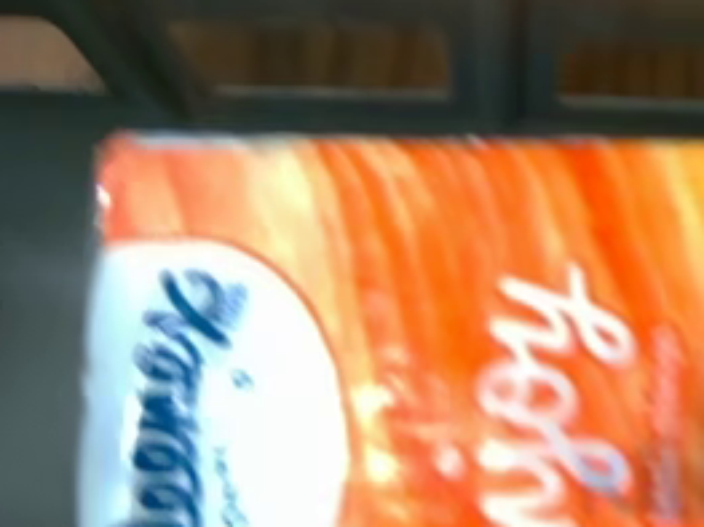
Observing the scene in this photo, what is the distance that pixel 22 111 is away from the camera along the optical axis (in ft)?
0.384

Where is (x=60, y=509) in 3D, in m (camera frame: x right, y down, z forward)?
(-0.034, 0.029, 0.108)

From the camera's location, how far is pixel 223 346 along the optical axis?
0.260 feet

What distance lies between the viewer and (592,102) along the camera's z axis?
0.319 feet

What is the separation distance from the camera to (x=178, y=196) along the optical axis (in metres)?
0.082

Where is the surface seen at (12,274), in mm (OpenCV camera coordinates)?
(-41, 1, 114)

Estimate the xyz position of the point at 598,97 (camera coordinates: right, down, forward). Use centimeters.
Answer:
(2.8, -1.9, 9.7)

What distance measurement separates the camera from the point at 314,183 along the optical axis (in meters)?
0.080

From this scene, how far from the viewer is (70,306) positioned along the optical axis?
11.2 centimetres

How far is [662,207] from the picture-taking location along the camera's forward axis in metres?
0.075

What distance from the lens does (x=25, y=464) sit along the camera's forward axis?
0.110m

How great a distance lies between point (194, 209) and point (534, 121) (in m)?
0.040

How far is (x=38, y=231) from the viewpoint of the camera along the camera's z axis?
115 mm
